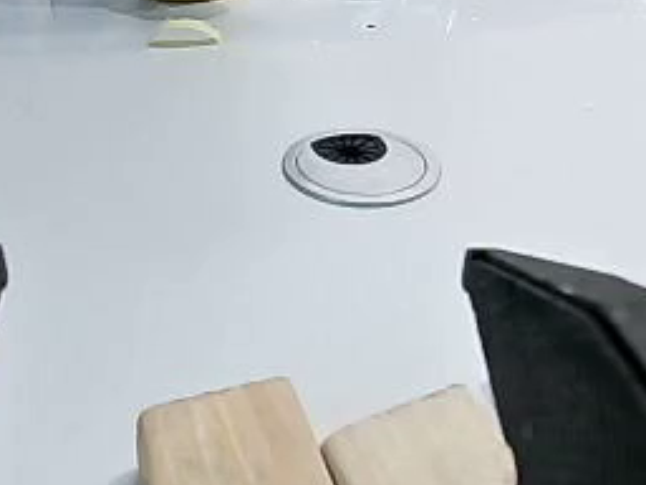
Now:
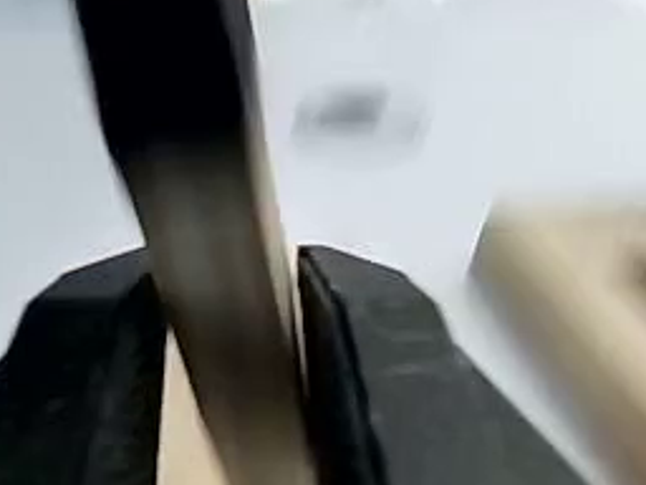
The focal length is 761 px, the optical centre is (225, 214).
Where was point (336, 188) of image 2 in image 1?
[340, 253]
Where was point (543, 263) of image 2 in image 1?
hidden
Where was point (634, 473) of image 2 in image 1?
out of view
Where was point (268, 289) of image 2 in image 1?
on the gripper
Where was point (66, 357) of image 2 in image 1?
on the gripper
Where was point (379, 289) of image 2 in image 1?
on the gripper
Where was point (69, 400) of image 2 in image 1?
on the gripper
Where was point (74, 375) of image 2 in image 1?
on the gripper
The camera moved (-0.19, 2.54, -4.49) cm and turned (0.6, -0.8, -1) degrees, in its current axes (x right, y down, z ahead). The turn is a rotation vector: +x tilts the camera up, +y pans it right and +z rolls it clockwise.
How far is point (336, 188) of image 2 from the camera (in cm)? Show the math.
In image 1: (340, 253)
Lens distortion: small
Corrected for the turn = (340, 253) rotated by (-0.6, 0.8, 1) degrees = (350, 263)
Disparity in y = 263 - 188 = 75 px
Pixels from centre = 263 - 214 = 49 px
Depth = (focal length · move down - pixels from centre · move ahead) / disparity = (761 · 2.54 - 49 · (-4.49)) / 75 = (1932.94 - (-220.01)) / 75 = 2152.95 / 75 = 28.7 cm
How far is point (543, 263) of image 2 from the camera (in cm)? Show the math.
In image 1: hidden, so can't triangulate
Estimated depth ≈ 20.6 cm
